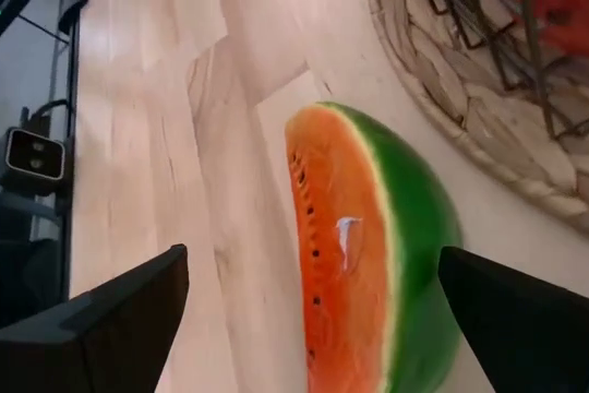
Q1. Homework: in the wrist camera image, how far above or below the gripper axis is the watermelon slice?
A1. up: 0.012 m

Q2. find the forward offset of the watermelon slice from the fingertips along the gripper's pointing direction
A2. 0.008 m

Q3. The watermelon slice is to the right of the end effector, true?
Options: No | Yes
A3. Yes

